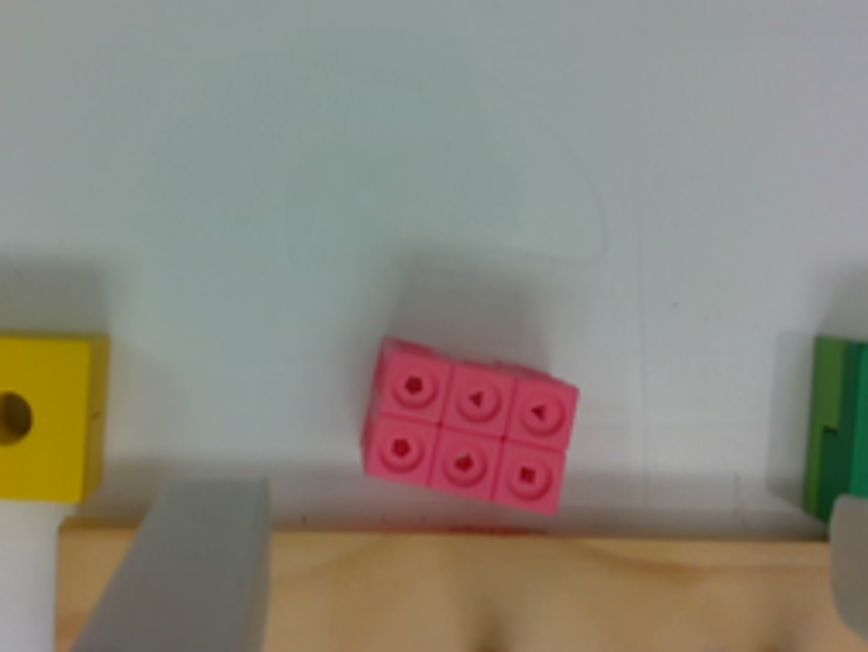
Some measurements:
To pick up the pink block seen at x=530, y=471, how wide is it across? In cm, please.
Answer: Roughly 1.9 cm.
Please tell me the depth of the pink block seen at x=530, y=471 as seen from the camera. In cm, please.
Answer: Roughly 32.5 cm.
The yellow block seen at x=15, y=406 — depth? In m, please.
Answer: Roughly 0.349 m.
